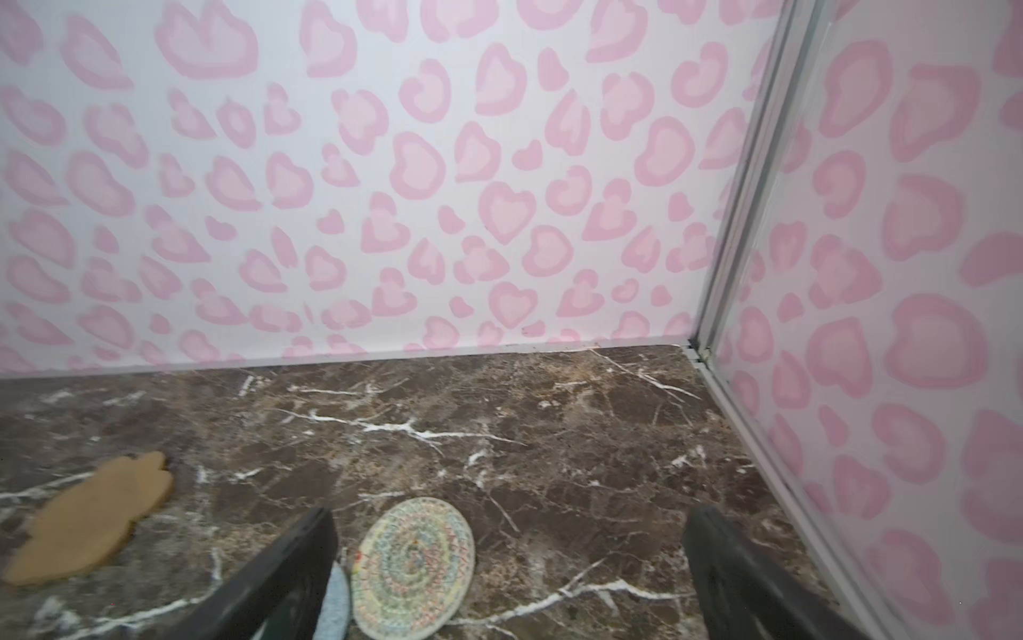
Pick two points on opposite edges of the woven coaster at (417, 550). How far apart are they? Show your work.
Real size ≈ 10.3 cm
Edges: (352, 568), (472, 568)
Size in the image = 472 − 352 = 120 px
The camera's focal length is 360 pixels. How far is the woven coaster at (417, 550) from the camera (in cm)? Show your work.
Distance = focal length × real size ÷ size in the image = 360 × 10.3 ÷ 120 = 30.9 cm
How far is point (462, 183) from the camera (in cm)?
44.9
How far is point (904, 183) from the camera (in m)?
0.29
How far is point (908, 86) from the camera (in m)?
0.29
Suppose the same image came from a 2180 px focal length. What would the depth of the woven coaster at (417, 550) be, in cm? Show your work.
Distance = focal length × real size ÷ size in the image = 2180 × 10.3 ÷ 120 = 187.1 cm
